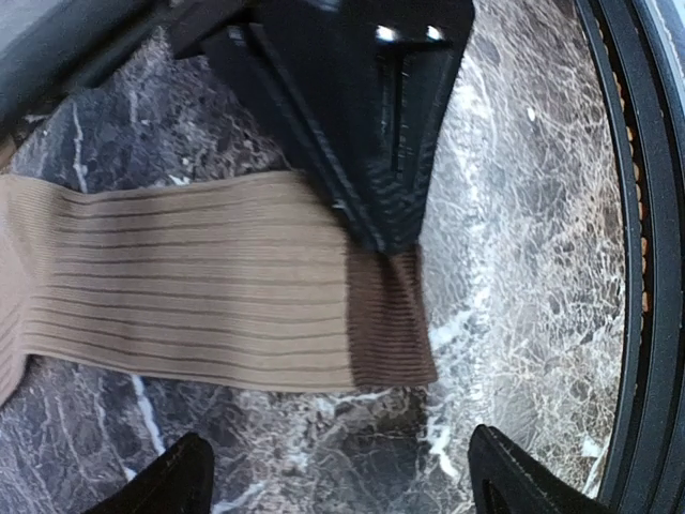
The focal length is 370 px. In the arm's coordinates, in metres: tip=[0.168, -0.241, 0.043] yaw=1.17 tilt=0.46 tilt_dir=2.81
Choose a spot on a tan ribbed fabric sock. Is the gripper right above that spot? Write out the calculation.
Tan ribbed fabric sock: pixel (231, 283)
Spot straight below the gripper: (344, 411)
Gap right in the picture ≈ -0.040 m
Gap up in the picture ≈ 0.047 m
Picture right, in the arm's axes = (cos(yaw), sin(yaw)) = (cos(1.17), sin(1.17)) = (0.390, 0.921)
Picture up, in the arm's axes = (-sin(yaw), cos(yaw)) = (-0.921, 0.390)
Move = gap right × picture right + gap up × picture up = -0.040 × (0.390, 0.921) + 0.047 × (-0.921, 0.390) = (-0.059, -0.019) m
Goal = tip + move = (0.168, -0.241) + (-0.059, -0.019) = (0.109, -0.260) m
Length of the move = √((-0.059)² + (-0.019)²) = 0.062 m
Lined up (within 0.02 m)? 0.062 ≥ 0.02, so no
